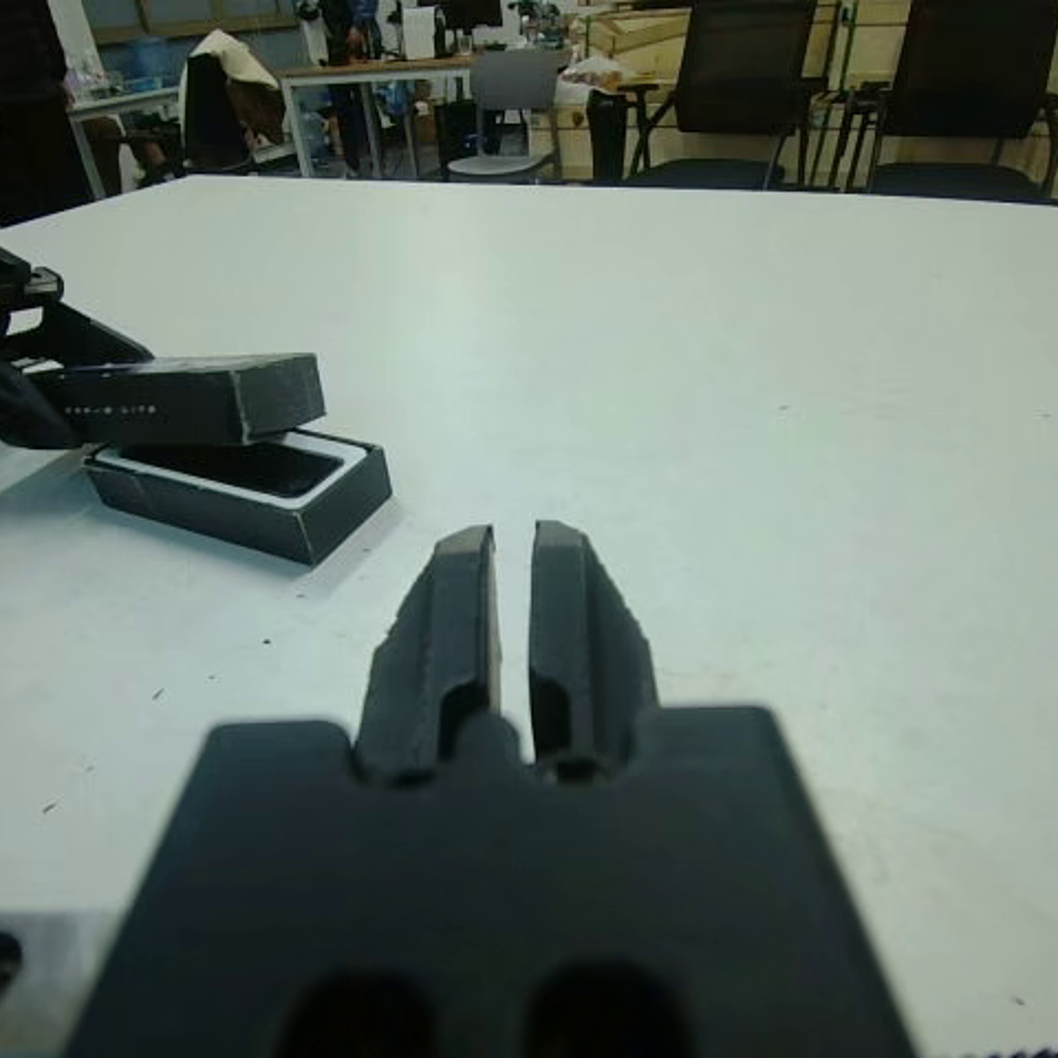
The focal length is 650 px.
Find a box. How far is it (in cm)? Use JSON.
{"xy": [256, 501], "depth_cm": 21.8}
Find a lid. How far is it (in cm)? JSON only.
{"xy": [190, 395], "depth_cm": 23.2}
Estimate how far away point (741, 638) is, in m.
0.19
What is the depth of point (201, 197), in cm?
75.6
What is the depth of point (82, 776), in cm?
16.8
